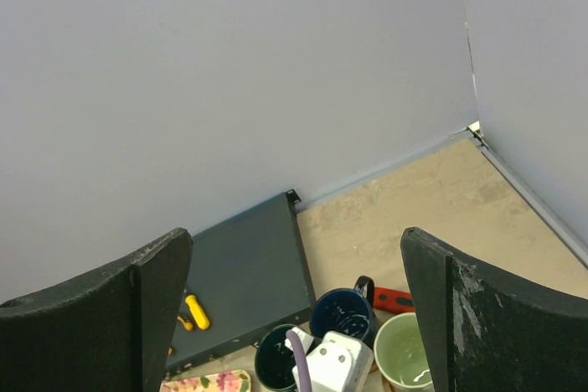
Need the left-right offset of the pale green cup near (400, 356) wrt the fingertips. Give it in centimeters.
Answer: right by 13.5
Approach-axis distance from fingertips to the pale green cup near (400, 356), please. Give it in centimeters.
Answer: 5.3
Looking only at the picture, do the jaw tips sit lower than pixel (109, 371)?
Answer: no
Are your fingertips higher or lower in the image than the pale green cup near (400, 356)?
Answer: higher
